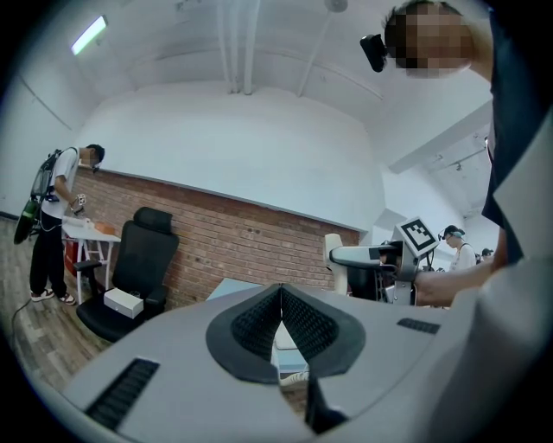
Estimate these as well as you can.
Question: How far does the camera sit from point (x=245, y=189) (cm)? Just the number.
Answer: 104.4

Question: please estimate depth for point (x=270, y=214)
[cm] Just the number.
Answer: 118.4

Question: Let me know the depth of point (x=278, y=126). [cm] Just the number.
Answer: 121.9

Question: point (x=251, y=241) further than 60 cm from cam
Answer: Yes.

